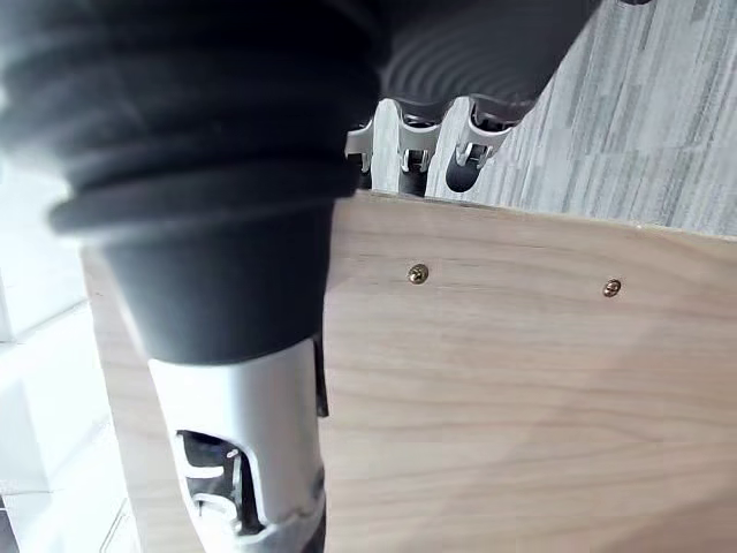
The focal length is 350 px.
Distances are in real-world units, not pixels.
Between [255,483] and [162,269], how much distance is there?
0.205 feet

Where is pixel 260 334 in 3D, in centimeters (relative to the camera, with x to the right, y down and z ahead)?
(-2.3, 1.0, 8.2)

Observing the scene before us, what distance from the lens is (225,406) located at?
3.26 inches

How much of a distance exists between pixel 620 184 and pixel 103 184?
1007mm

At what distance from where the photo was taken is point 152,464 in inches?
7.33

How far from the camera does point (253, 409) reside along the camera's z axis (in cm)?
8.7

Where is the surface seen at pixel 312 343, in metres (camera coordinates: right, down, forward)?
(-0.013, 0.015, 0.098)

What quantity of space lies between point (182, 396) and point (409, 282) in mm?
103

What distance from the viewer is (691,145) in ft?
2.303

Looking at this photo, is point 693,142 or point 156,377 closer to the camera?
point 156,377

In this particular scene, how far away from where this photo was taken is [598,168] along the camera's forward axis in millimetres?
814

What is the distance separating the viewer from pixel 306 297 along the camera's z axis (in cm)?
7.6

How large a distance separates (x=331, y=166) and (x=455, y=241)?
11.0 centimetres

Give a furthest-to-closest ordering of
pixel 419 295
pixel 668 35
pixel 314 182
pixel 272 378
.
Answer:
pixel 668 35
pixel 419 295
pixel 272 378
pixel 314 182

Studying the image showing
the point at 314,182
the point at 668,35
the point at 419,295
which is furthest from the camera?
the point at 668,35

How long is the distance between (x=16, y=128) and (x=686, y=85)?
3.383 ft

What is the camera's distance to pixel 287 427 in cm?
9.4

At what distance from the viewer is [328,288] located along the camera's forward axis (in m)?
0.151

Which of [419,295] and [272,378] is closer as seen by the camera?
[272,378]

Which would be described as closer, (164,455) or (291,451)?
(291,451)

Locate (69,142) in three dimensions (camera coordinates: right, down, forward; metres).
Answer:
(-0.061, -0.031, 0.072)

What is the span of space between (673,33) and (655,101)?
12.9cm

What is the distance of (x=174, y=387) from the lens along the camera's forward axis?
0.079m
